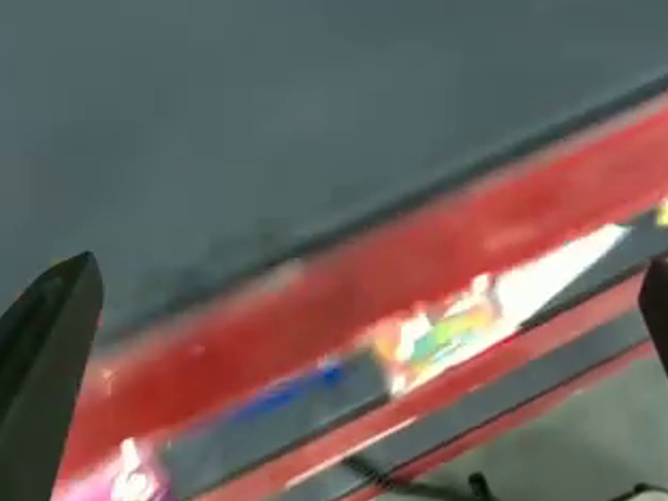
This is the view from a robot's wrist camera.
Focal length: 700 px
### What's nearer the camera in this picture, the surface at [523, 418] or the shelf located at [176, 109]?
shelf located at [176, 109]

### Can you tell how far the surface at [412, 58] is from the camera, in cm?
23.4

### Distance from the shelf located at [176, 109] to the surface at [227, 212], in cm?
4.2

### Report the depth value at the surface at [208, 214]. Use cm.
21.2

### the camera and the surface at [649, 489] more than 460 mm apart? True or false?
true

